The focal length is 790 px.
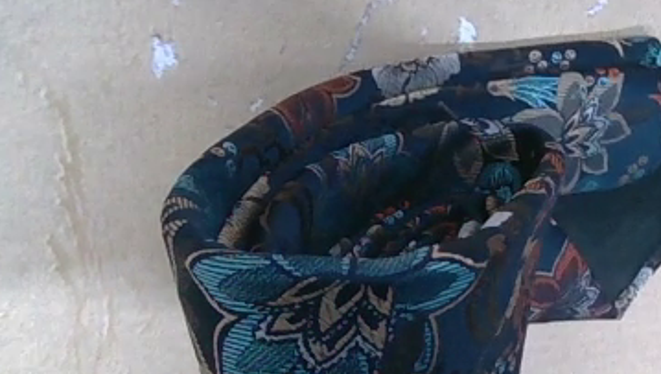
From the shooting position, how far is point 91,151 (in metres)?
0.178

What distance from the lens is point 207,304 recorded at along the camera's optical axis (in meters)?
0.098

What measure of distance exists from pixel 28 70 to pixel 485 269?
0.110 m

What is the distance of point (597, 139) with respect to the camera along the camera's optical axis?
0.197m

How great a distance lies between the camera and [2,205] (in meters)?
0.176

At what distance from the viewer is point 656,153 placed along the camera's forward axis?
0.205 meters

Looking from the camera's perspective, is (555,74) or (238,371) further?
(555,74)

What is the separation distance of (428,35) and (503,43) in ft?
0.067

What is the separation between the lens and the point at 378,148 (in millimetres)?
159

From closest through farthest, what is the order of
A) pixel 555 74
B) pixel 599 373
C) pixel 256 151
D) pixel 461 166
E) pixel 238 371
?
pixel 238 371
pixel 256 151
pixel 461 166
pixel 555 74
pixel 599 373

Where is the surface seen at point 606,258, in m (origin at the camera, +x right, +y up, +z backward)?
(0.077, -0.020, -0.213)

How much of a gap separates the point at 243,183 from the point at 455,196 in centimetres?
5.0

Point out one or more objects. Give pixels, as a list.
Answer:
- navy floral tie [352, 268]

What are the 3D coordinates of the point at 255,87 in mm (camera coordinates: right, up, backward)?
(-16, 22, -183)

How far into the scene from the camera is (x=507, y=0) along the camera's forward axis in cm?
19.3

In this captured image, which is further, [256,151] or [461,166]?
[461,166]

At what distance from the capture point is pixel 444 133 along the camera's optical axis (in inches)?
6.69

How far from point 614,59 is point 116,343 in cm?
14.0
